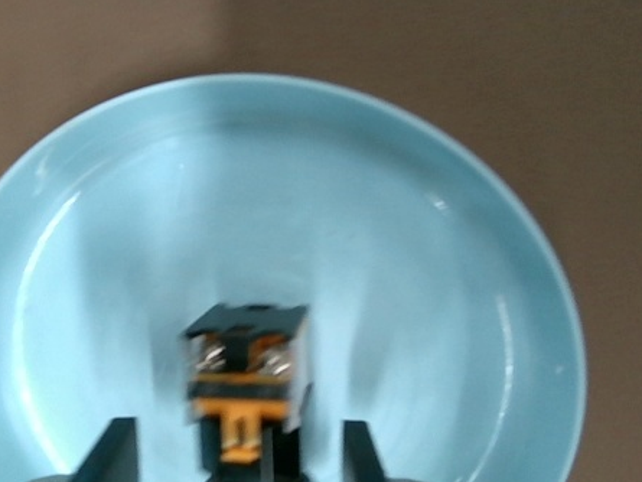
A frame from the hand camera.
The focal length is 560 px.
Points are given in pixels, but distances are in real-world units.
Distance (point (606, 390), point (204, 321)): 0.123 m
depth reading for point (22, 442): 0.172 m
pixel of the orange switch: (248, 387)
